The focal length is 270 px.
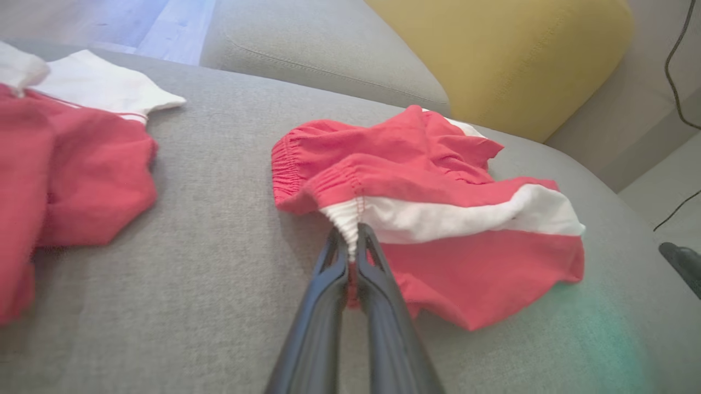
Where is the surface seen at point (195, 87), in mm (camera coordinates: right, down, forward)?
(-150, -116, 253)

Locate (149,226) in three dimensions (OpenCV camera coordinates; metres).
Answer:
(-0.115, 0.010, 0.150)

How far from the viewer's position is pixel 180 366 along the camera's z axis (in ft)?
0.39

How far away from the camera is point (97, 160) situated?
14.2 cm

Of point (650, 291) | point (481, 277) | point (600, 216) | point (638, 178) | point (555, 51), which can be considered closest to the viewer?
point (481, 277)

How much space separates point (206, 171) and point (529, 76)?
69.3 centimetres

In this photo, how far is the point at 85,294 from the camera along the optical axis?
120mm

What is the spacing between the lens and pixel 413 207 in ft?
0.37

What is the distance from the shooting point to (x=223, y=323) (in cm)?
13.4

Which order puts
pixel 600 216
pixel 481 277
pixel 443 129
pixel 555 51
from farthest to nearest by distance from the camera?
pixel 555 51
pixel 600 216
pixel 443 129
pixel 481 277

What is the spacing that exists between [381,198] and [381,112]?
28.7 centimetres

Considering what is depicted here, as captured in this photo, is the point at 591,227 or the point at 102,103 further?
the point at 591,227

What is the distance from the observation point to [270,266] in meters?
0.16

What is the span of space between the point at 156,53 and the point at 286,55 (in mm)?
797

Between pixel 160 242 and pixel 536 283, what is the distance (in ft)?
0.77

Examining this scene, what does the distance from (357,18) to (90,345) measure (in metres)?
0.91

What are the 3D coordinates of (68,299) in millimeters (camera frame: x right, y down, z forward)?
(-131, 42, 116)

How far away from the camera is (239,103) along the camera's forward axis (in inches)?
10.23

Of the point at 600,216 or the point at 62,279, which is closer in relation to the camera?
the point at 62,279

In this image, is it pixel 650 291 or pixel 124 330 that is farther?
pixel 650 291

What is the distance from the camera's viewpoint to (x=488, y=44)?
0.62 metres

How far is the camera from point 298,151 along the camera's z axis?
0.19m

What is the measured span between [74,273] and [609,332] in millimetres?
402
